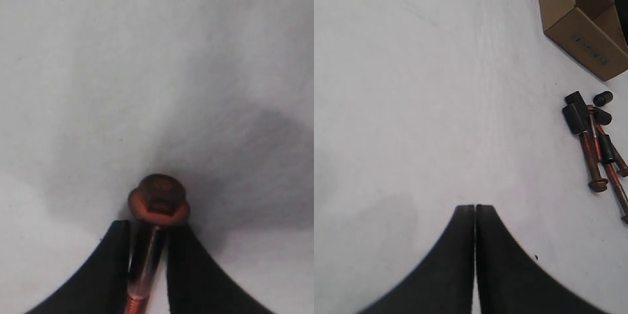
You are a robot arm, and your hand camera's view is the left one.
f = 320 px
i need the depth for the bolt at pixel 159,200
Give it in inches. 3.9
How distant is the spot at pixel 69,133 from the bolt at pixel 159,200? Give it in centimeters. 4.5
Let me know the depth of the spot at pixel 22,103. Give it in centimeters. 11.9
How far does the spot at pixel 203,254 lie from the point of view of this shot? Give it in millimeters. 93
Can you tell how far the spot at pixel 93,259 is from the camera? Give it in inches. 3.5
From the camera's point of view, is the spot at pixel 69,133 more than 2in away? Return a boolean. true
